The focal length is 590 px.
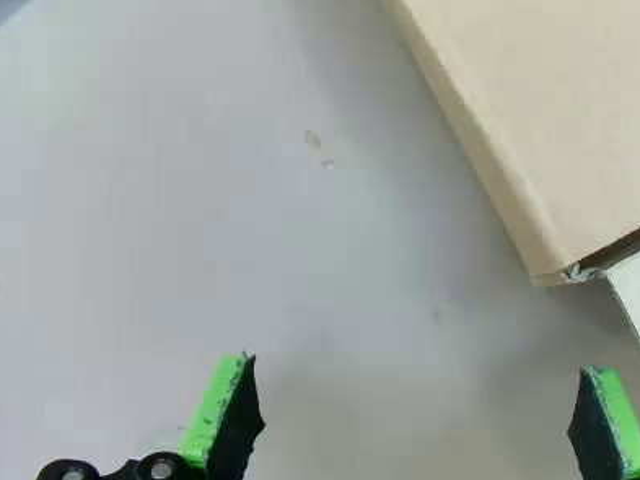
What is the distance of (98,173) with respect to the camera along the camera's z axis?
28.3 cm

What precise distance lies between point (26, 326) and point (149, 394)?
0.08m

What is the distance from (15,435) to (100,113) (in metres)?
0.18

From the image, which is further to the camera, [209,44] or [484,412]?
[209,44]

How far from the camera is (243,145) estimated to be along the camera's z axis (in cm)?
26.4

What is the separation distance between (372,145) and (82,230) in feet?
0.49

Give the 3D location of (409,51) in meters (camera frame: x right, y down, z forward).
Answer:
(0.038, -0.083, 0.249)

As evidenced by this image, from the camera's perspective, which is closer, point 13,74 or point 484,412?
point 484,412

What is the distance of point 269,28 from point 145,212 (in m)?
0.10

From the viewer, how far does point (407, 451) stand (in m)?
0.23

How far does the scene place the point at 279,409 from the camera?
0.816 feet

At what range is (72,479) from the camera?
9.3 centimetres

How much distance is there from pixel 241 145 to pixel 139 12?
0.331 feet

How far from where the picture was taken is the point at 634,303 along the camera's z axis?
0.706ft

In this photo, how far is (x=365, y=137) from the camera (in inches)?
9.84

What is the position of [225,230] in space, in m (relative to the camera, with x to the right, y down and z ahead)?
(-0.042, -0.004, 0.262)

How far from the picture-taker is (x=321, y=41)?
0.26 m

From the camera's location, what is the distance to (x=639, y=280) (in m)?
0.22

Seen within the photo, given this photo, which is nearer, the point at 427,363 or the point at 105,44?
the point at 427,363

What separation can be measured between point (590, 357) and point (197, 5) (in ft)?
0.81

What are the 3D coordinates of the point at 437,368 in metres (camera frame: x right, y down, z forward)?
(0.047, 0.053, 0.234)
